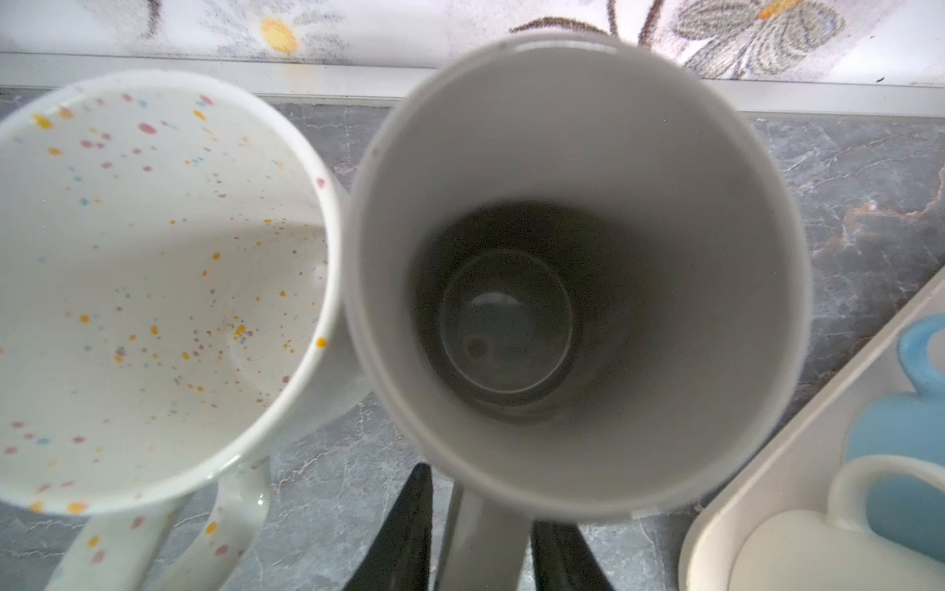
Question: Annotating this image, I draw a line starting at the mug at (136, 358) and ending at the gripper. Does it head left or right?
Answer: right

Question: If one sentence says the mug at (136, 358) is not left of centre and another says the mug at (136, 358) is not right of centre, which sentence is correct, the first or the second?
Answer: the second

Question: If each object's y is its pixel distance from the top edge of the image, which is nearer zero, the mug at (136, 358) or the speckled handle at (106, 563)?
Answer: the mug

